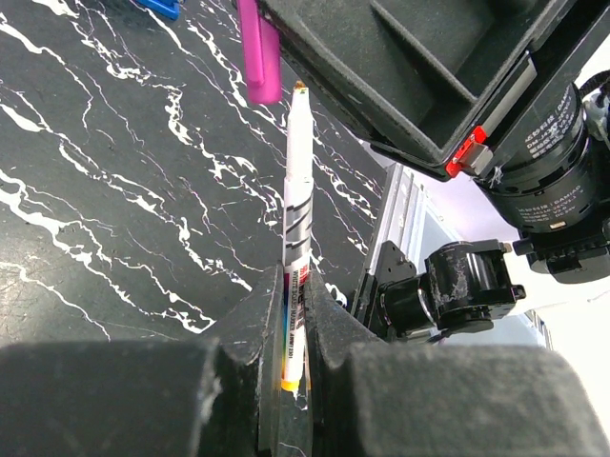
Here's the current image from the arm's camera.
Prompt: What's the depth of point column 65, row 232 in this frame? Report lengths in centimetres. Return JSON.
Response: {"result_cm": 25.4}

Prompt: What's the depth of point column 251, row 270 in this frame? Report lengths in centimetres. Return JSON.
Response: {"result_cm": 34.9}

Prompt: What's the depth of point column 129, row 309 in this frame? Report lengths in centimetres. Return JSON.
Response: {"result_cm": 26.3}

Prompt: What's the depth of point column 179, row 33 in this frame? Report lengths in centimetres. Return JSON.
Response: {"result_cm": 40.6}

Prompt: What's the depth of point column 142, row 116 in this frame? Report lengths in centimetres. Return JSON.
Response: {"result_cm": 33.3}

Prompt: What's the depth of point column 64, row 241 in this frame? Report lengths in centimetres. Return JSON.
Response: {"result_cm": 25.2}

